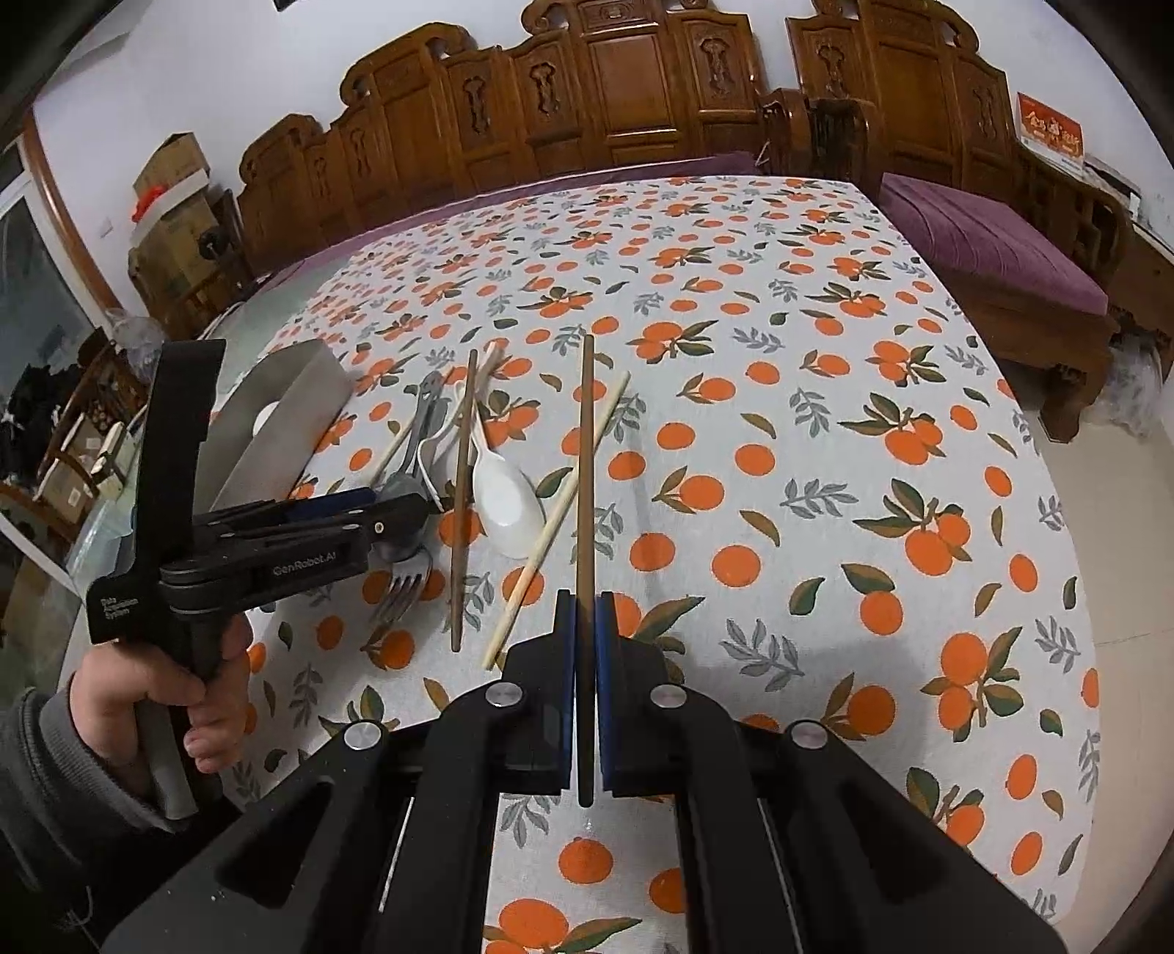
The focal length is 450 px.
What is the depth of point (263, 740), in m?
0.183
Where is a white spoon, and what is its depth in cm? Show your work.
Location: (507, 505)
Edge pixels: (472, 490), (520, 471)
Size in the image = √((520 - 472)² + (490 - 471)²) = 52 px
True size ≈ 2.7 cm
Distance = focal length · true size / size in the image = 450 · 2.7 / 52 = 23.4 cm
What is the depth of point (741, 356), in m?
0.271
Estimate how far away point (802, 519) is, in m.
0.196
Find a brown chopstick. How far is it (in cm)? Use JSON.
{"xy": [470, 376], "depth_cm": 31.5}
